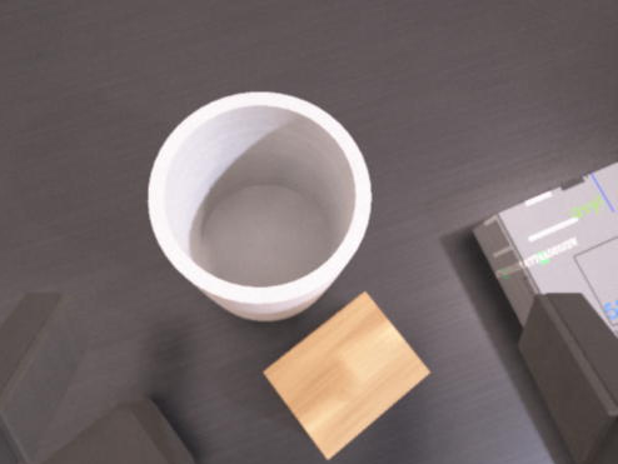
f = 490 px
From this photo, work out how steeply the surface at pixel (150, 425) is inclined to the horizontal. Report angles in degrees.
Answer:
90
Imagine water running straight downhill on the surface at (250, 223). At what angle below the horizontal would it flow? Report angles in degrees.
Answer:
0
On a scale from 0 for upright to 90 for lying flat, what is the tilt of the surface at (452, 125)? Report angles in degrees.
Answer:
90
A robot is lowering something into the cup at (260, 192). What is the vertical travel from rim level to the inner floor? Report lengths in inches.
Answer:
2
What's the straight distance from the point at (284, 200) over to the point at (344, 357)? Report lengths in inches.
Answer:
2
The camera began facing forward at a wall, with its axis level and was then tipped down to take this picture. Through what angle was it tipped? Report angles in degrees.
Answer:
75
